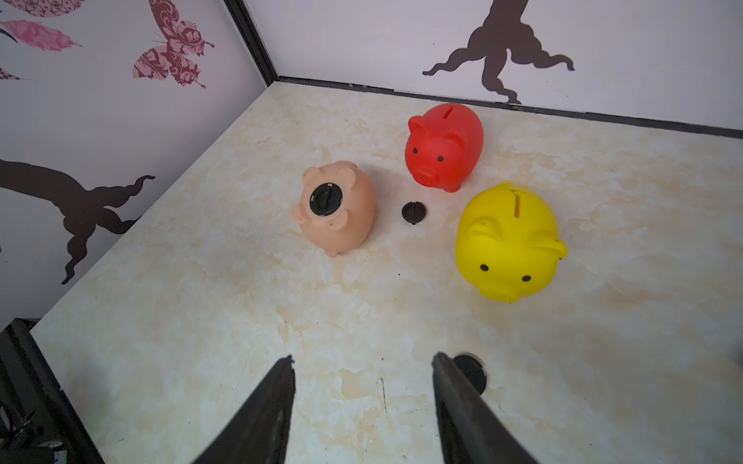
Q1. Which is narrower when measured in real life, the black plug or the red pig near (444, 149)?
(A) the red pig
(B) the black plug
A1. (B)

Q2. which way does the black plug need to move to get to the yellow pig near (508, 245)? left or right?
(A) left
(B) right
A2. (B)

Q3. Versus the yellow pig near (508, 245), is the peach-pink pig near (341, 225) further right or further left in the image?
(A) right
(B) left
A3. (B)

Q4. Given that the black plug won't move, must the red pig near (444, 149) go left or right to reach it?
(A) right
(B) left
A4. (B)

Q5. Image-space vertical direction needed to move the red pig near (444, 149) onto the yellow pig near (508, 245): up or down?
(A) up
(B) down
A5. (B)

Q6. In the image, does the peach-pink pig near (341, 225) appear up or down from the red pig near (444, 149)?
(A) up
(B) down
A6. (B)

